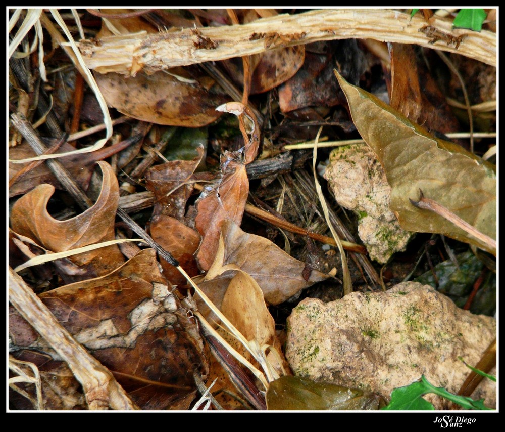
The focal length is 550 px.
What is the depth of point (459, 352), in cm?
20.2
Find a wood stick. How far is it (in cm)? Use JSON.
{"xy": [273, 39], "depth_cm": 21.0}
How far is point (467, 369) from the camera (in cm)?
20.0
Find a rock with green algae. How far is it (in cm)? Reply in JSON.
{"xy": [390, 341], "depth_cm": 20.4}
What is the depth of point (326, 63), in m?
0.225
